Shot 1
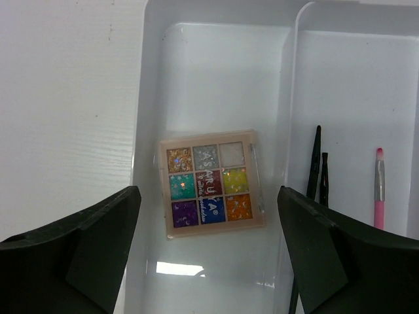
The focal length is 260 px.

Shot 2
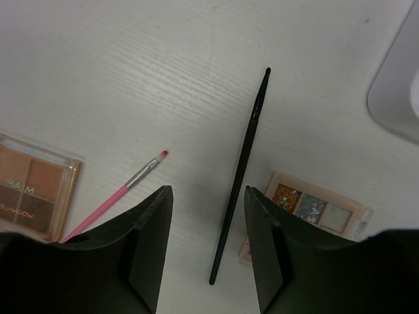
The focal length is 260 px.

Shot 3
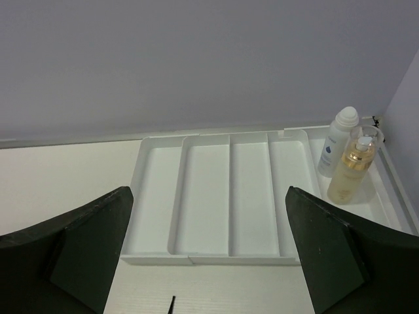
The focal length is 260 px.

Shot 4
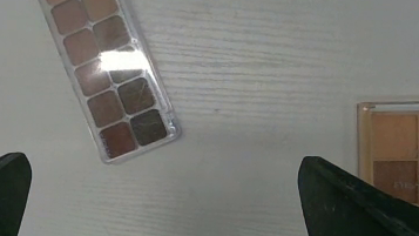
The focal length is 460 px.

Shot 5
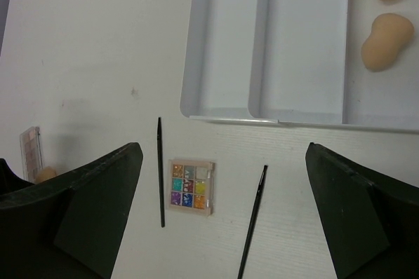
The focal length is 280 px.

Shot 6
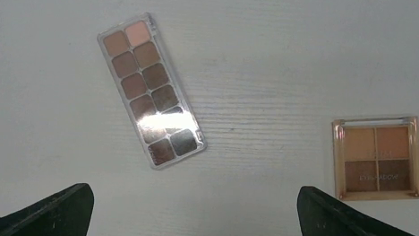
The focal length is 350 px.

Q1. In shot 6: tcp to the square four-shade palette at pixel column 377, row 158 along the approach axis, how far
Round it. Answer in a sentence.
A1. Along where the gripper points, the separation between its tips and the square four-shade palette at pixel column 377, row 158 is 0.10 metres.

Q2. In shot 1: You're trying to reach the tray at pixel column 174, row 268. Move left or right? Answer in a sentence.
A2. With respect to the fingers, the tray at pixel column 174, row 268 is located on the left.

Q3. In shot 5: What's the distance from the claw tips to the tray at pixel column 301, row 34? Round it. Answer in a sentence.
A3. The distance from the fingertips to the tray at pixel column 301, row 34 is 0.24 metres.

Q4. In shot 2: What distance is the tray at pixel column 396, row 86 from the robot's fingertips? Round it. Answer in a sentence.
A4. The tray at pixel column 396, row 86 is located 0.12 metres from the end effector's fingertips.

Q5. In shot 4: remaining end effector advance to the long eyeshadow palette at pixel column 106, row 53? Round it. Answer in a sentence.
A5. Depth-wise, along the approach, the long eyeshadow palette at pixel column 106, row 53 lies in front of the fingers by 0.13 metres.

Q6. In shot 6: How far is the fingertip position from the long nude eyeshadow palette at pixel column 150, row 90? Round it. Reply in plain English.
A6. Distance from the fingertips to the long nude eyeshadow palette at pixel column 150, row 90: 0.18 metres.

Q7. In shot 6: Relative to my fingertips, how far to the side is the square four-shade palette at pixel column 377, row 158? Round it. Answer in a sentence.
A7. The TCP must translate sideways to align with the square four-shade palette at pixel column 377, row 158, by 0.14 metres to the right.

